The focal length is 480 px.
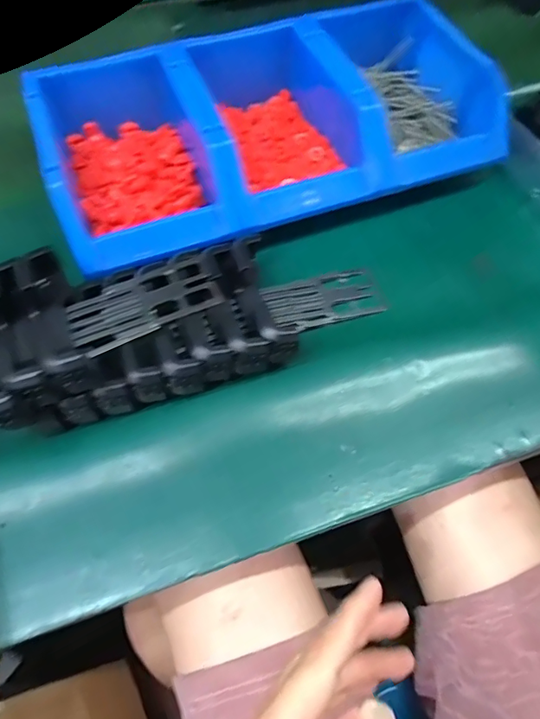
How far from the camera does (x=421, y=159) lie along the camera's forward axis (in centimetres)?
39.1

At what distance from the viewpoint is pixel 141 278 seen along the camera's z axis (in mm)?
336

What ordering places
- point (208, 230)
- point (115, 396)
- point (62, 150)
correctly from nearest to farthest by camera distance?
point (115, 396)
point (208, 230)
point (62, 150)

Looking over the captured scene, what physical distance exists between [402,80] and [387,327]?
0.28 meters

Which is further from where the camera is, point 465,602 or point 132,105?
point 132,105

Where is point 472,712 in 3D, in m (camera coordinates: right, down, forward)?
(0.161, 0.280, 0.384)

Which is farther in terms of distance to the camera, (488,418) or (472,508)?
(472,508)

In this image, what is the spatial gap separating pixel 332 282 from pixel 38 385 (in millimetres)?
225

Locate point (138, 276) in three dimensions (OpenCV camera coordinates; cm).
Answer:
(-9.2, -5.9, 34.0)

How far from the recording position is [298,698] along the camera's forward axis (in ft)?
0.65

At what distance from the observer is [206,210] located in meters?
0.36

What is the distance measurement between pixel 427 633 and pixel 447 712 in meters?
0.06

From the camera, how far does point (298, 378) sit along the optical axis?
34.8 cm

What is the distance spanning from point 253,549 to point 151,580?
64 millimetres

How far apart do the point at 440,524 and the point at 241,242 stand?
277mm

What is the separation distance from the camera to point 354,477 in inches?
12.63

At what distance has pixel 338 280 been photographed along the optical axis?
1.269ft

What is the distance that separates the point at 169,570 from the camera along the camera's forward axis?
293mm

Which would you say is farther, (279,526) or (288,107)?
(288,107)

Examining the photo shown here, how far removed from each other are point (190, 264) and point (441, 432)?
0.21 metres

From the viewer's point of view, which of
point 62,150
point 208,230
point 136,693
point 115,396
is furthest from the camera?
point 136,693

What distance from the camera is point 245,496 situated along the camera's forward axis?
0.32 m

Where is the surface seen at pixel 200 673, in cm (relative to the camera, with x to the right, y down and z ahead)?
(-5.1, 22.8, 35.2)
